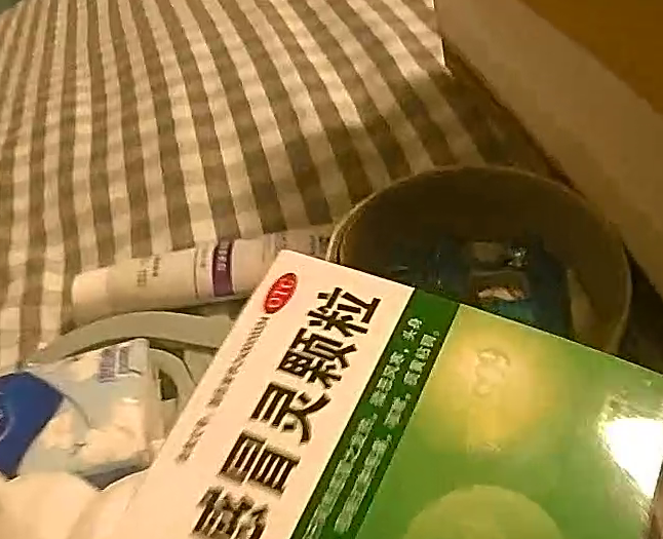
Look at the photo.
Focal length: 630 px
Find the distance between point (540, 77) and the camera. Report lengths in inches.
7.2
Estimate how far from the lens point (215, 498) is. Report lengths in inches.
3.5
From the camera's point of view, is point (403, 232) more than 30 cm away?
no
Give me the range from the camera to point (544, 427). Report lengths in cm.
9.1
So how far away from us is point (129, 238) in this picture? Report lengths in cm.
26.1
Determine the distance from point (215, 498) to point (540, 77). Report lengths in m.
0.155
